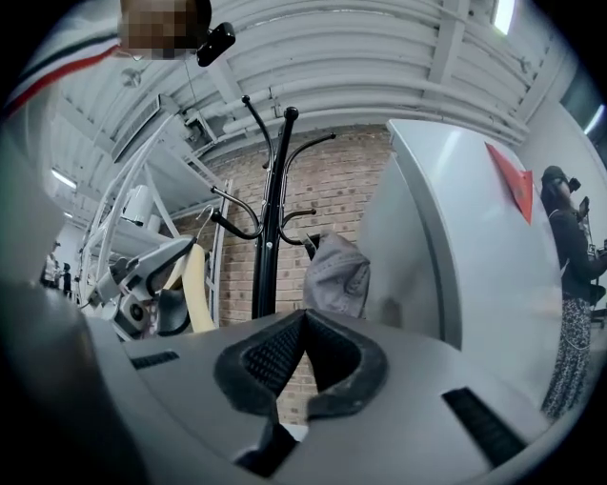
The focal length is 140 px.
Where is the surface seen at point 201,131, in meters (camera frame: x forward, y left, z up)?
(1.162, 1.129, 1.220)

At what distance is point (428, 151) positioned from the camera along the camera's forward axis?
6.71 inches

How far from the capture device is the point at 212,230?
0.994 meters

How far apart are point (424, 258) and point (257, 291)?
323 millimetres

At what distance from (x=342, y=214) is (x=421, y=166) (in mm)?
669

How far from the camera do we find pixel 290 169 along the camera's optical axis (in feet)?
3.310

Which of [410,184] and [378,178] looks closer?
[410,184]

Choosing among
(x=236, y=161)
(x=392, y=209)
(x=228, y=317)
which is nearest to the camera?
(x=392, y=209)

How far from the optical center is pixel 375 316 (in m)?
0.445

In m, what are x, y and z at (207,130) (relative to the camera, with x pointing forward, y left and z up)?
(0.956, 0.866, 1.009)

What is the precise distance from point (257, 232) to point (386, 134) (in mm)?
1387

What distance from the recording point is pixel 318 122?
106.5 centimetres

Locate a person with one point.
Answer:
(570, 248)

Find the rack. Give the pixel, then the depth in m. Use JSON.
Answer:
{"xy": [271, 219], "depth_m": 0.305}

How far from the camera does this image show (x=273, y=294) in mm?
299

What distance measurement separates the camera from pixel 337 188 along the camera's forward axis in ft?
2.919

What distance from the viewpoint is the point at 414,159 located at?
0.578 feet

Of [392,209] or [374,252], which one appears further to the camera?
[374,252]

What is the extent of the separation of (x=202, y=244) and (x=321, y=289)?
1114 mm
